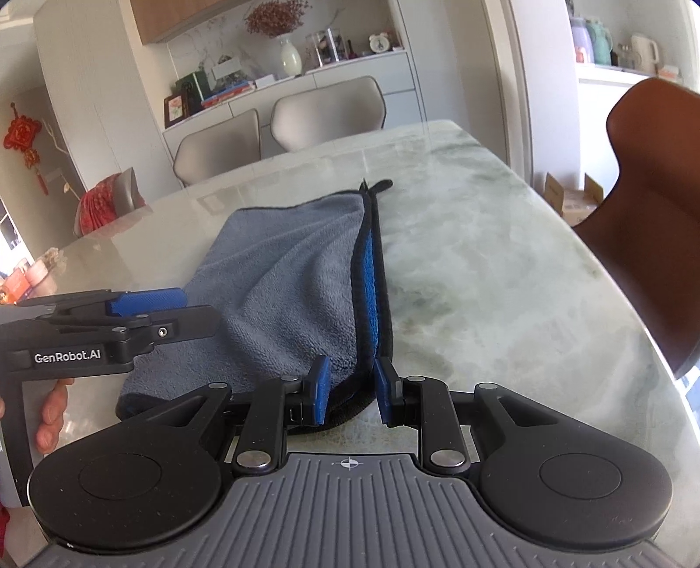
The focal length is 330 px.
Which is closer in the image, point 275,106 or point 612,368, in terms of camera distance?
point 612,368

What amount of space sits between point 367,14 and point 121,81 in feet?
4.345

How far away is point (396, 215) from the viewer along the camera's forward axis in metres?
0.316

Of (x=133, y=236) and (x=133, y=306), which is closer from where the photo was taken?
(x=133, y=306)

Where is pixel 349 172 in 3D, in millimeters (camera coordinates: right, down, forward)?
(-3, -172, 465)

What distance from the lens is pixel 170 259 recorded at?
396mm

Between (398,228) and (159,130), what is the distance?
1.640 m

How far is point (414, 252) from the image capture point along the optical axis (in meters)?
0.255

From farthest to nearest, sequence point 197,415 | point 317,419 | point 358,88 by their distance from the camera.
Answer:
point 358,88 > point 317,419 > point 197,415

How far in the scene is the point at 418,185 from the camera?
36.4 cm

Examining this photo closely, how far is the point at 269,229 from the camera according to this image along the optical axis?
0.326 metres

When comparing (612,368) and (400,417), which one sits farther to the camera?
(612,368)

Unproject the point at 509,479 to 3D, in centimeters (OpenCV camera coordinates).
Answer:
(2.9, 3.5, 4.7)

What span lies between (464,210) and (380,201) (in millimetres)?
98

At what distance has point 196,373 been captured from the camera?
7.08 inches

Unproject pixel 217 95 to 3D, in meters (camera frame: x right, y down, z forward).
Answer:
(-0.704, -1.010, 1.393)

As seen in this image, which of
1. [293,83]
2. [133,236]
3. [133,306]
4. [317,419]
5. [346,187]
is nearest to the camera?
[317,419]

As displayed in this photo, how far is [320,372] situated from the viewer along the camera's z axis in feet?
0.372

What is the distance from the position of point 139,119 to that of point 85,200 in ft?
1.701

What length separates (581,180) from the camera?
1.102 m

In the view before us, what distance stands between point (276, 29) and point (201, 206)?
3.899 feet

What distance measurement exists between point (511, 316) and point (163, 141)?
5.818 feet

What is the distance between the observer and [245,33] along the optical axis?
1.299 m
